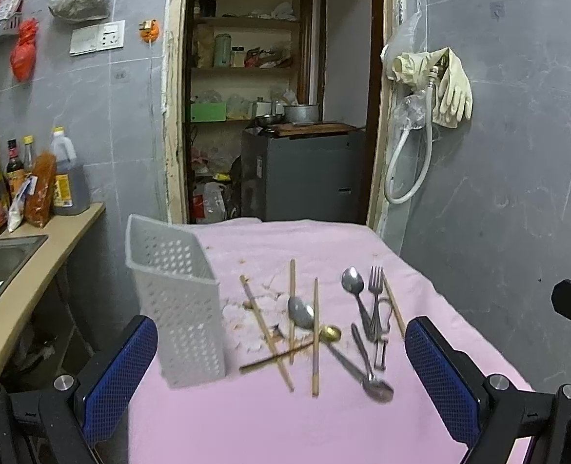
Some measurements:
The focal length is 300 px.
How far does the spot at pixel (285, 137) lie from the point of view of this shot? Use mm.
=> 1241 millimeters or so.
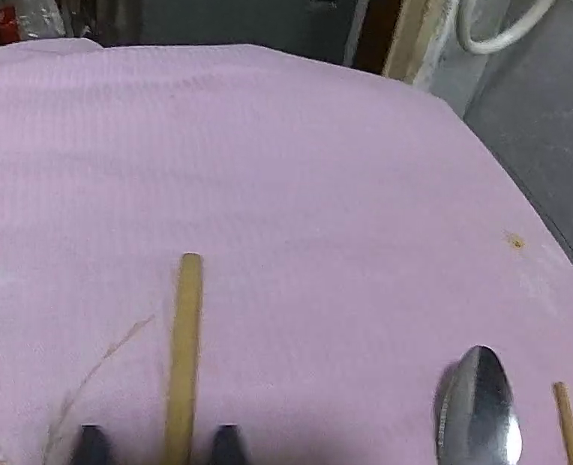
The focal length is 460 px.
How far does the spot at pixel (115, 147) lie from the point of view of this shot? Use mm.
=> 183 millimeters or so.
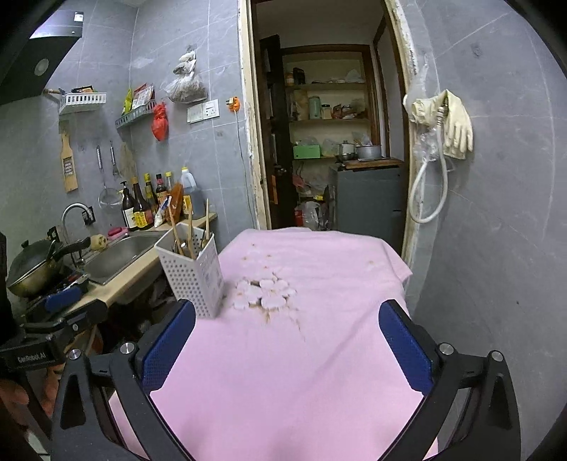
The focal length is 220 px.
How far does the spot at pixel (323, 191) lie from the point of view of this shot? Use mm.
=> 2072 millimeters or so.
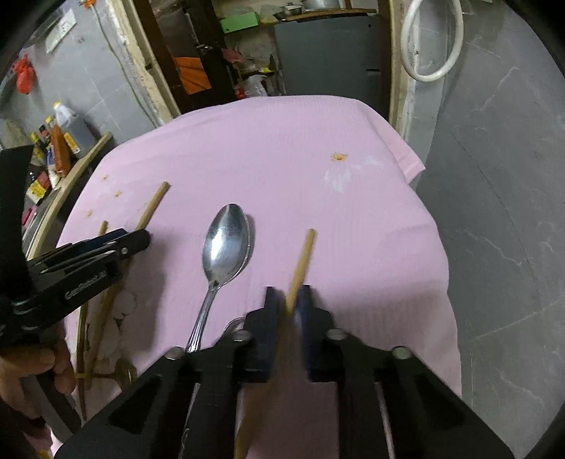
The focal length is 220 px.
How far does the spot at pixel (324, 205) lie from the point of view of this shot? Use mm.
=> 144 millimeters or so.
